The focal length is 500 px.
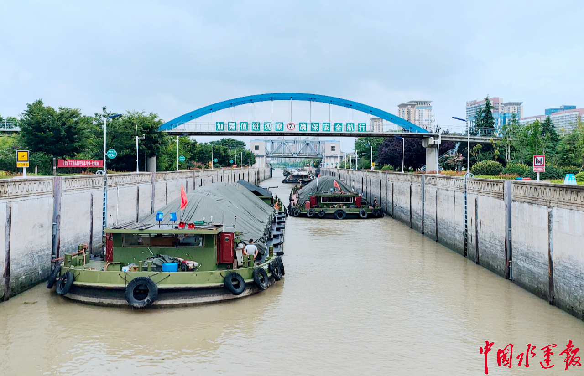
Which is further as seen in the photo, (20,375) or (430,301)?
(430,301)

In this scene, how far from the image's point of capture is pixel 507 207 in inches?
677

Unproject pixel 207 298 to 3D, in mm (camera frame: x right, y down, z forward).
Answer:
(-2342, 3072, 13773)

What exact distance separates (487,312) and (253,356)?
7101 millimetres

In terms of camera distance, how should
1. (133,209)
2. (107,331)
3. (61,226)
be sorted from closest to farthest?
1. (107,331)
2. (61,226)
3. (133,209)

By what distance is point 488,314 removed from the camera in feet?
45.6

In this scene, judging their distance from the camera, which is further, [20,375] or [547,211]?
[547,211]

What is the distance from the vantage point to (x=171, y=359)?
1069 cm

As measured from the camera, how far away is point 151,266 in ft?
44.3

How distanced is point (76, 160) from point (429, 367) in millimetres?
27179

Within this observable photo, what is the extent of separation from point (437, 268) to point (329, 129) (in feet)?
109

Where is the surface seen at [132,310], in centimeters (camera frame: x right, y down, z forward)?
(-433, 332, 1344)

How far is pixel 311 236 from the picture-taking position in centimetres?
2866

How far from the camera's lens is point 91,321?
12.7 meters

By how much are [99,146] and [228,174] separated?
28.3 m

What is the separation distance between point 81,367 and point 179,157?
50.0 meters

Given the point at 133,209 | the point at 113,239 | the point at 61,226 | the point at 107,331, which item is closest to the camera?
the point at 107,331

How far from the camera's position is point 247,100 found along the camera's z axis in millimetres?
59344

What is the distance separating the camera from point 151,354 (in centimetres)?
1089

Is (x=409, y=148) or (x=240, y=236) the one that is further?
(x=409, y=148)

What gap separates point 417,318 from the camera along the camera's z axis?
13539 mm

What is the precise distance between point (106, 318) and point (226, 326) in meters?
3.14

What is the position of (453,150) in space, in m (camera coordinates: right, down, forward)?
(20.89, -4.90, 64.12)
